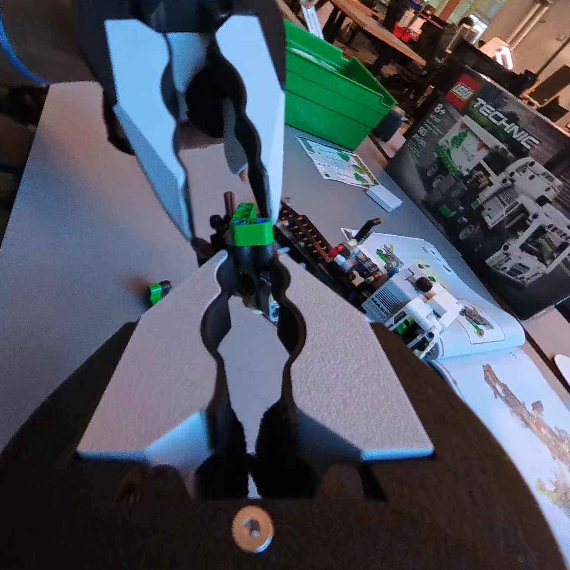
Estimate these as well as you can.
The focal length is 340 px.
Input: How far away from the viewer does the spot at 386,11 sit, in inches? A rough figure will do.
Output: 201
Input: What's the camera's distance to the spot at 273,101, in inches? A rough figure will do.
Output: 6
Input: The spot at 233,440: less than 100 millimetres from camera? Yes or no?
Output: no
